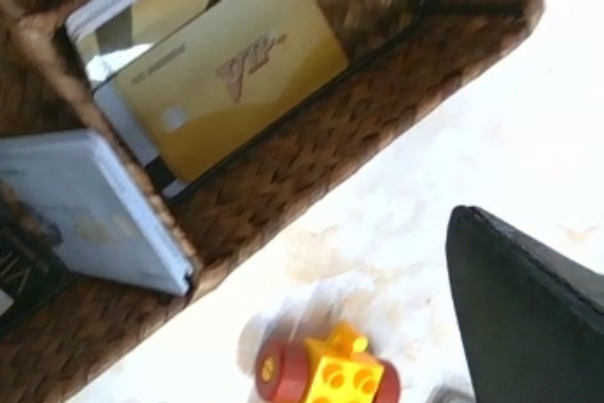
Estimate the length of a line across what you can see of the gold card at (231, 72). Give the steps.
Real size ≈ 8.8 cm
Opposite edges: (147, 131), (320, 12)
Size in pixels = √((320 − 147)² + (131 − 12)²) = 210 px
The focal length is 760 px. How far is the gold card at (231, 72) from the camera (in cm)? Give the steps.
Distance = focal length × real size ÷ size in pixels = 760 × 8.8 ÷ 210 = 31.8 cm
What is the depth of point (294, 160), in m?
0.29
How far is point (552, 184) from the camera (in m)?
0.37
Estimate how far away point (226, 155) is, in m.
0.32
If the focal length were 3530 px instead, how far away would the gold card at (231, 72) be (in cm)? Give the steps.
Distance = focal length × real size ÷ size in pixels = 3530 × 8.8 ÷ 210 = 147.9 cm
